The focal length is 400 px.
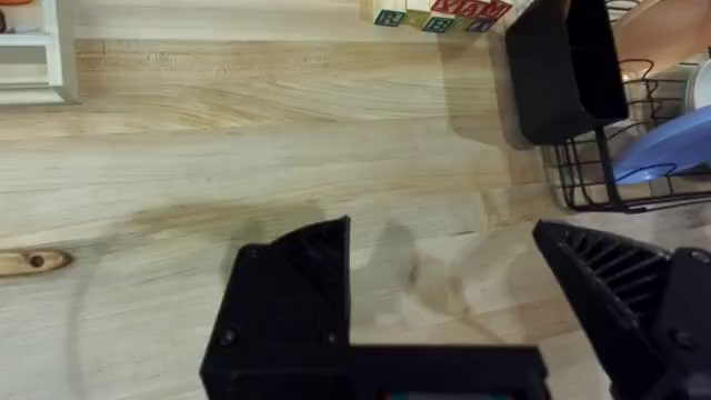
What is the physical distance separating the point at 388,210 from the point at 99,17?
1.109 feet

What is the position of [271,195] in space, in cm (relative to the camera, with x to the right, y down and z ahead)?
(-8.0, -0.9, 40.2)

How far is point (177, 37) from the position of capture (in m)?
0.401

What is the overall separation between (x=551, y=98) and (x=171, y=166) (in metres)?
0.376

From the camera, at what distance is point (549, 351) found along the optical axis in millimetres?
469

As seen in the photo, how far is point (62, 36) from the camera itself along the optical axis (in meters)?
0.340

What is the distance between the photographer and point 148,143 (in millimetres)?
376

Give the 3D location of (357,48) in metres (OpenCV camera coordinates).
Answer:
(0.006, -0.176, 0.456)

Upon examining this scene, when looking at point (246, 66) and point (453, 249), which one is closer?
point (246, 66)

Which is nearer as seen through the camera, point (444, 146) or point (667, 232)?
point (444, 146)

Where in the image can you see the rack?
[606,183]

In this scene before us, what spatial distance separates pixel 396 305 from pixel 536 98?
0.866 feet

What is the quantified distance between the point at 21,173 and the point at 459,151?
0.429 m

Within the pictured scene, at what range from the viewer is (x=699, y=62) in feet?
1.998

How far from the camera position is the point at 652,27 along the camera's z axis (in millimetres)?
484

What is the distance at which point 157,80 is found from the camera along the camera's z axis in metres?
0.388

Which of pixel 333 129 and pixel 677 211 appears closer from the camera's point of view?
pixel 333 129

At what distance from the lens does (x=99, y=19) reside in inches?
15.06

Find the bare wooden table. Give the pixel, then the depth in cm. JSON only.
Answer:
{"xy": [223, 146], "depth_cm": 39.6}
